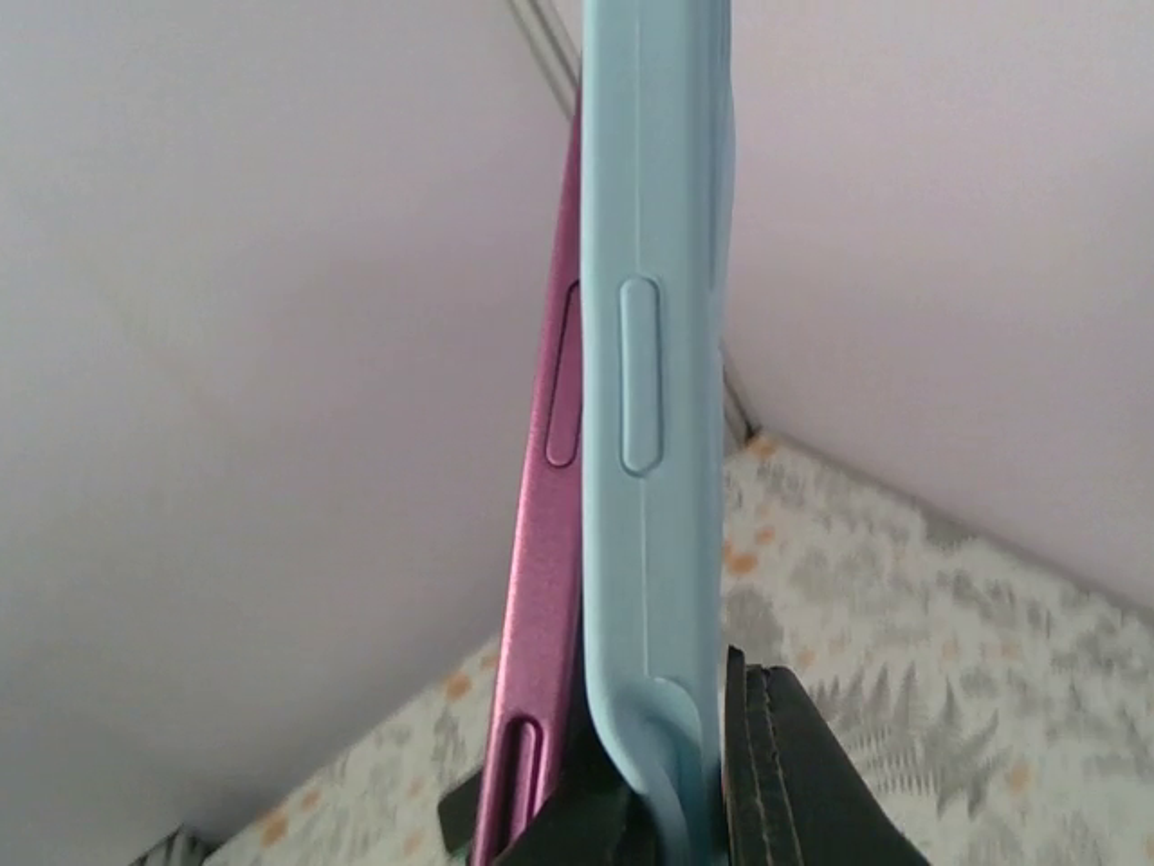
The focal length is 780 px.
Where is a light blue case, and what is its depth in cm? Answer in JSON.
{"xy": [653, 40], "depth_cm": 7.3}
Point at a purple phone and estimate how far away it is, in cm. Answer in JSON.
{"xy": [538, 663], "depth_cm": 7.4}
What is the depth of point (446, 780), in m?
0.676
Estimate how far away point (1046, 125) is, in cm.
35.5
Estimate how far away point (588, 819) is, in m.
0.060
